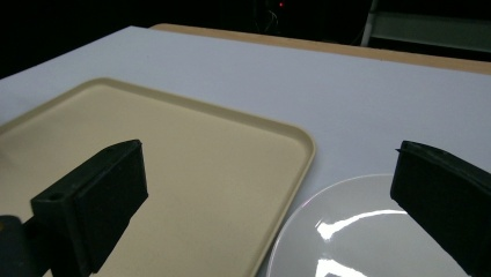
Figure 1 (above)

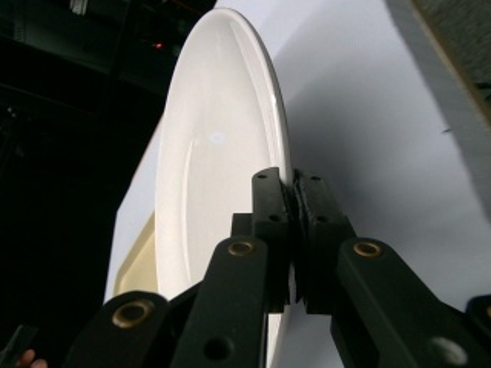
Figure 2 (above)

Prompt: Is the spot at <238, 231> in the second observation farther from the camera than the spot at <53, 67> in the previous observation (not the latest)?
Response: no

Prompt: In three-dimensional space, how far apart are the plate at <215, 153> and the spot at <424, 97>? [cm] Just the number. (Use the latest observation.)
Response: 12.5

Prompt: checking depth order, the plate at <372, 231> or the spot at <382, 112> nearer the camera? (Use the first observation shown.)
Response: plate at <372, 231>

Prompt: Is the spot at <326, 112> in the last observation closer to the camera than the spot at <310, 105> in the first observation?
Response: yes

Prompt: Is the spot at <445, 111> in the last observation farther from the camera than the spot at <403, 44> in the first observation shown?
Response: no

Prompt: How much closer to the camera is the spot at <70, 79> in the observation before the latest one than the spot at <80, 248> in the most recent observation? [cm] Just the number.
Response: 89.9

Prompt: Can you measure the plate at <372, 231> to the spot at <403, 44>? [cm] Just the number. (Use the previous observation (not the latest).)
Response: 169.7

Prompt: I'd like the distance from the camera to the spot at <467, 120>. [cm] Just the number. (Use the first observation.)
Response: 27.9

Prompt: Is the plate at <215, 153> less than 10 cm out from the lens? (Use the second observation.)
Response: no

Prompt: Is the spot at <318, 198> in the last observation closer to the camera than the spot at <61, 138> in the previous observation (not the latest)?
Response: yes

